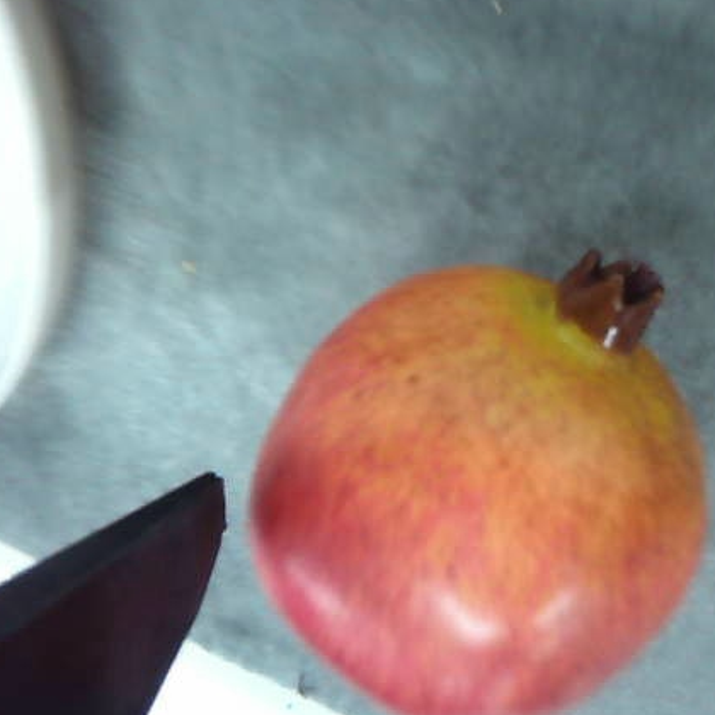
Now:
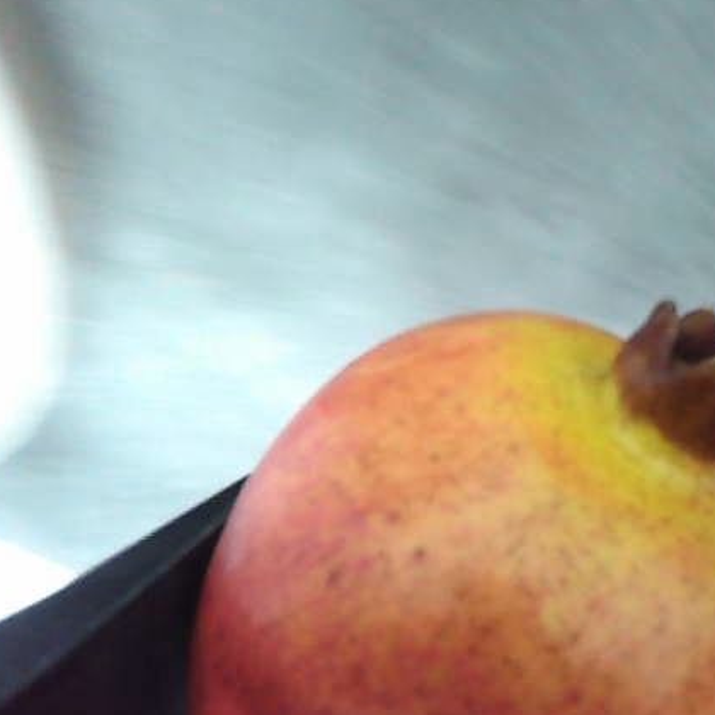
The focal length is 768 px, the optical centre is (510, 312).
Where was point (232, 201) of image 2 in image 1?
[215, 193]
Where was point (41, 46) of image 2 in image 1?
[60, 50]
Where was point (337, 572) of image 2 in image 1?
moved
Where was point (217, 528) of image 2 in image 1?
on the gripper
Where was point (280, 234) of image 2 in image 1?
[256, 224]
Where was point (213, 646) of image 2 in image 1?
on the gripper
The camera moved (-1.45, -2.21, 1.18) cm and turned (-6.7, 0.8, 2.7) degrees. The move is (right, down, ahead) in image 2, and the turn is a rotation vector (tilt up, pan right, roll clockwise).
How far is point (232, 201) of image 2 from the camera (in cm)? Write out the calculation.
Same point in image 1: (215, 193)
Lens distortion: small
Without the rotation = (215, 193) rotated by (6.7, -0.8, -2.7) degrees = (188, 113)
Disparity in y = 113 - 201 = -88 px
Pixels from centre = 113 - 312 = -199 px
Depth = (focal length * move down - pixels from centre * move ahead) / disparity = (768 * (-2.21) - (-199) * 1.18) / (-88) = (-1697.28 - (-234.82)) / (-88) = -1462.46 / (-88) = 16.6 cm
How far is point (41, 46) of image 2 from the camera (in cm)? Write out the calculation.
Same point in image 1: (60, 50)
Lens distortion: small
Without the rotation = (60, 50) rotated by (6.7, -0.8, -2.7) degrees = (9, -34)
Disparity in y = -34 - 46 = -80 px
Pixels from centre = -34 - 312 = -346 px
Depth = (focal length * move down - pixels from centre * move ahead) / disparity = (768 * (-2.21) - (-346) * 1.18) / (-80) = (-1697.28 - (-408.28)) / (-80) = -1289 / (-80) = 16.1 cm
